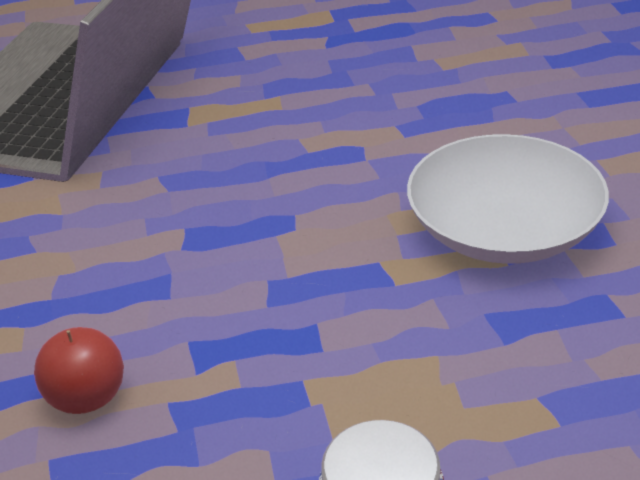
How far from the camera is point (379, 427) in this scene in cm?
62.0

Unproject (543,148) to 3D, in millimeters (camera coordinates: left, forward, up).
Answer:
(-210, 974, 86)

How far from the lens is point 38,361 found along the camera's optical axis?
2.538 ft

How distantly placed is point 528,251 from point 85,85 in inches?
17.28

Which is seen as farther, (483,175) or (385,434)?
(483,175)

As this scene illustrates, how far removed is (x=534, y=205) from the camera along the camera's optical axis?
37.91 inches

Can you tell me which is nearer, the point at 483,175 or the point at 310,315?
the point at 310,315

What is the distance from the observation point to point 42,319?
34.85 inches

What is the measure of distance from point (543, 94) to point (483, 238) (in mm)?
267

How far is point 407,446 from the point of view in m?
0.607

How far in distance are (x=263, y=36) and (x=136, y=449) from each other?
646mm

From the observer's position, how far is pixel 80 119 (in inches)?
39.44

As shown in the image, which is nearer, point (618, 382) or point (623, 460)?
point (623, 460)

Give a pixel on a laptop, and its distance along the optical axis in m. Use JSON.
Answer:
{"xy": [99, 88], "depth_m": 1.020}

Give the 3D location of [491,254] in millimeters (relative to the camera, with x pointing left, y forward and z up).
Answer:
(-142, 858, -12)

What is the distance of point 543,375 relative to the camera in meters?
0.801

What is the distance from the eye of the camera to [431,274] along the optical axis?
2.959ft

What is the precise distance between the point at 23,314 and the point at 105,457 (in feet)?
0.617
